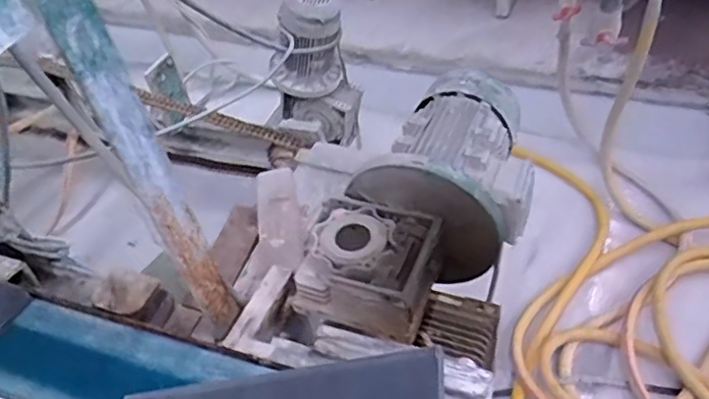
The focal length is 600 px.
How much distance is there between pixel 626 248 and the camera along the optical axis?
5.681 ft

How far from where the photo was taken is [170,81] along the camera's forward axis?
1899 mm

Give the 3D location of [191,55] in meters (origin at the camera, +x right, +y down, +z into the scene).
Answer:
(-0.639, -0.565, 2.387)

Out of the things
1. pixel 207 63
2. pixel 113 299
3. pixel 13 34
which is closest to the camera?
pixel 13 34

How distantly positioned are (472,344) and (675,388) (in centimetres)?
93.6

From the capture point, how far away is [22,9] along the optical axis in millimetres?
437

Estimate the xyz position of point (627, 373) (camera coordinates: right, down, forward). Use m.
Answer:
(0.652, 0.416, 1.426)

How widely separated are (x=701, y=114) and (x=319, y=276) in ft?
7.63

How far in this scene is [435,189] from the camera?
66.4 cm

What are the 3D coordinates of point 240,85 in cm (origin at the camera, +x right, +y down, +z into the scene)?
(-44.9, -45.2, 239.8)

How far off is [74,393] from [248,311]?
0.682 ft

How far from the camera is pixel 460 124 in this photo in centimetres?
75.9

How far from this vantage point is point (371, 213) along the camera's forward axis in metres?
0.69

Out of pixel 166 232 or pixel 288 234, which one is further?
pixel 288 234

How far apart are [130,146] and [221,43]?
1870mm

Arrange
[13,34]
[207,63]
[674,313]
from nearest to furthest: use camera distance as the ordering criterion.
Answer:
[13,34] → [674,313] → [207,63]

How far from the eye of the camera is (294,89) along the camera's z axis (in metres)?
1.60

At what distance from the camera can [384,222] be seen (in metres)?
0.68

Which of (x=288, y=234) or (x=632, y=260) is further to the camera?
(x=632, y=260)

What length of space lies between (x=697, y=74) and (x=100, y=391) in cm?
257.1

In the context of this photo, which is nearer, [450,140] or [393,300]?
[393,300]

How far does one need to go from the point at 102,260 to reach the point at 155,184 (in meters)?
1.14

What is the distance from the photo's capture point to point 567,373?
4.680 feet
